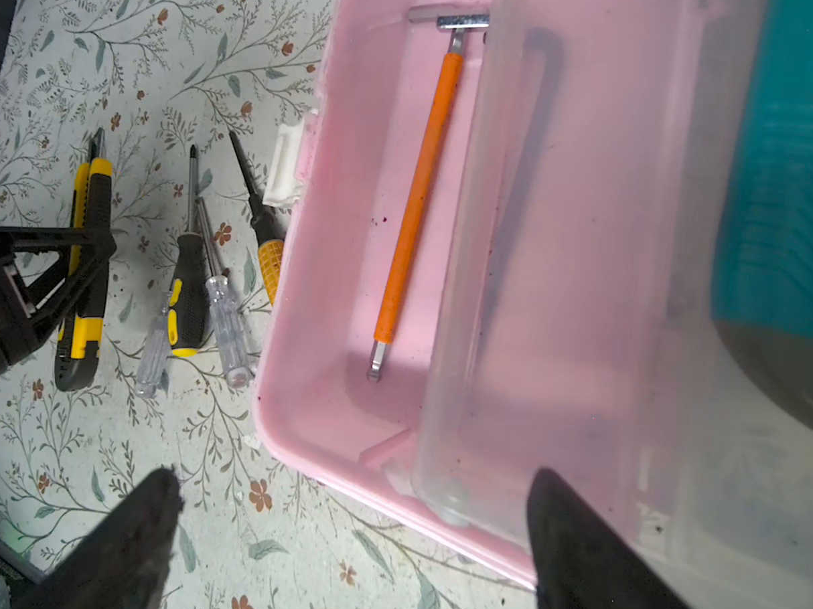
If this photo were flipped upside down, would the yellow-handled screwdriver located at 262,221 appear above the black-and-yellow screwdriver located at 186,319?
No.
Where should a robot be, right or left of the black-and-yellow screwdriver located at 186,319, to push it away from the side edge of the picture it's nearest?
Left.
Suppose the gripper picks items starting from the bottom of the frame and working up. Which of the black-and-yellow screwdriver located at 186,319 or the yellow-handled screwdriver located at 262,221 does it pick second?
The yellow-handled screwdriver.
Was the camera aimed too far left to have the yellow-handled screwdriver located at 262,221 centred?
No.
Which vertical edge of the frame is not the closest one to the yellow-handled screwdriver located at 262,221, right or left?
Right.
